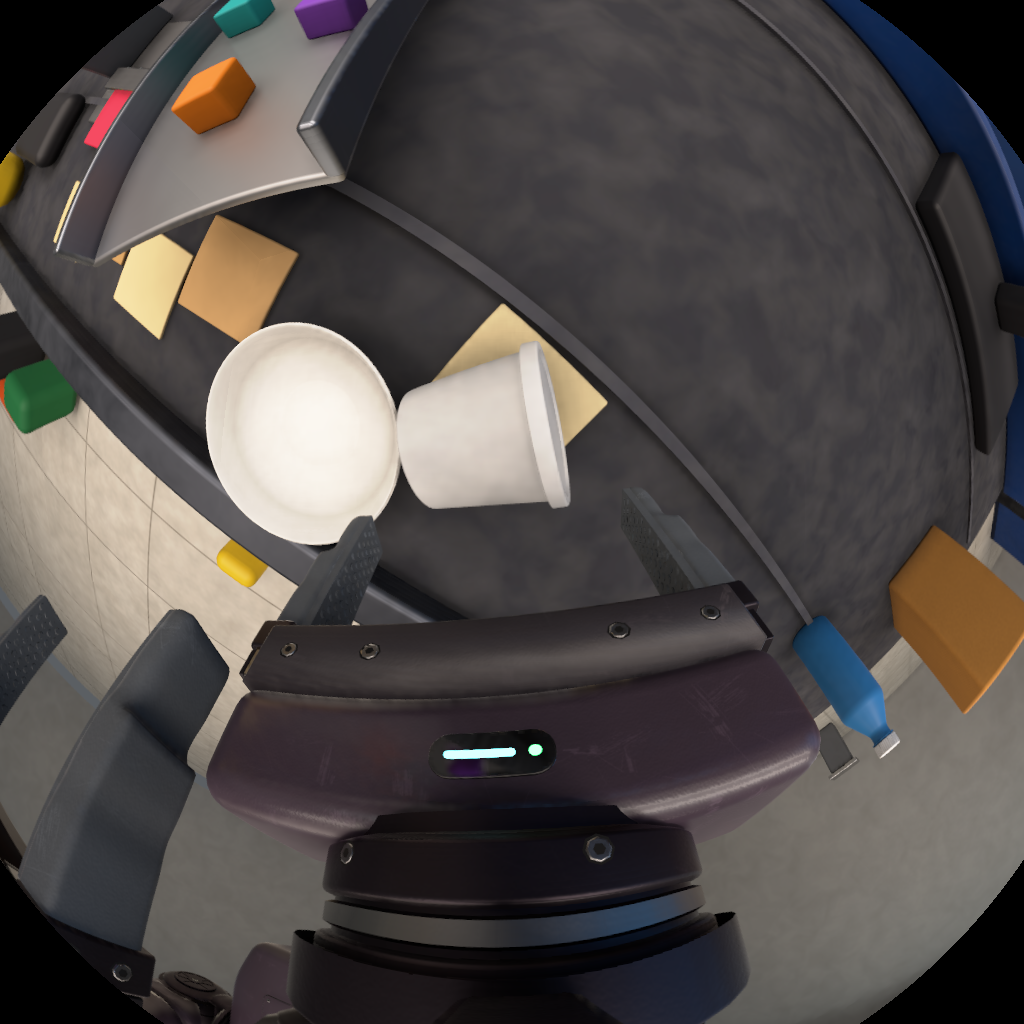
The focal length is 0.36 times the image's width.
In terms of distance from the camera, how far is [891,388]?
9.33 inches

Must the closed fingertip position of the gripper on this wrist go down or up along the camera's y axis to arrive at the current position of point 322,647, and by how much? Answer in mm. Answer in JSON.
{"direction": "down", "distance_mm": 25}

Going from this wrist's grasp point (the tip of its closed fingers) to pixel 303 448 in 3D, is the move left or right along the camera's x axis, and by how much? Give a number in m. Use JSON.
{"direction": "left", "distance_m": 0.151}

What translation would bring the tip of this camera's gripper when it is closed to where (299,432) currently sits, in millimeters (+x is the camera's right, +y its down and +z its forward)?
(-152, -63, 79)

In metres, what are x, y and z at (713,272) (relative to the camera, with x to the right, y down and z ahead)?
(0.147, -0.174, 0.205)

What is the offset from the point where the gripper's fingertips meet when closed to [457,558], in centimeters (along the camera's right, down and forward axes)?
(-3.9, 3.5, 14.3)

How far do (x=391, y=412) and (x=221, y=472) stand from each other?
0.460 feet

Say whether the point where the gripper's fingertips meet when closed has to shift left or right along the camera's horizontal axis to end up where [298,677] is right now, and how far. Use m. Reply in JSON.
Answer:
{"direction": "left", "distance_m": 0.037}

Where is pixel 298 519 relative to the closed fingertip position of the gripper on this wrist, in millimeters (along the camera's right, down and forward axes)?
(-153, 2, 83)

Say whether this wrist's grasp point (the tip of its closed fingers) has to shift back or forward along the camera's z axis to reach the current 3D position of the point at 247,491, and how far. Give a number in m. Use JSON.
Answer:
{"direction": "forward", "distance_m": 0.065}

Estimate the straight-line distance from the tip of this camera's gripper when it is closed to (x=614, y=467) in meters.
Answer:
0.14

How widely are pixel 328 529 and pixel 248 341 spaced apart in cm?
14.1

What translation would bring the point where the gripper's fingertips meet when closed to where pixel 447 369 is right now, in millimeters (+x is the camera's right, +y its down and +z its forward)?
(-36, -98, 68)

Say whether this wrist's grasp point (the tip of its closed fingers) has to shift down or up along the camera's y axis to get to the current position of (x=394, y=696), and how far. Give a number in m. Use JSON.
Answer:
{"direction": "down", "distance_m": 0.030}

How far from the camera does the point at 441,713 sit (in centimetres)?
5.5

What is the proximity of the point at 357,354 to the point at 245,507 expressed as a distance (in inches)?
5.65

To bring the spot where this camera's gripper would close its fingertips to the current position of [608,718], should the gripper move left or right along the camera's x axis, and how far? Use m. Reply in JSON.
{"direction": "right", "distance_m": 0.021}

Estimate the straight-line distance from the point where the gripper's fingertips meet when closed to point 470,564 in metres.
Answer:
0.15

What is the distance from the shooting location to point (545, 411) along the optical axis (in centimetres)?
15.9

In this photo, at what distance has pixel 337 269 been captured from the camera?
198mm
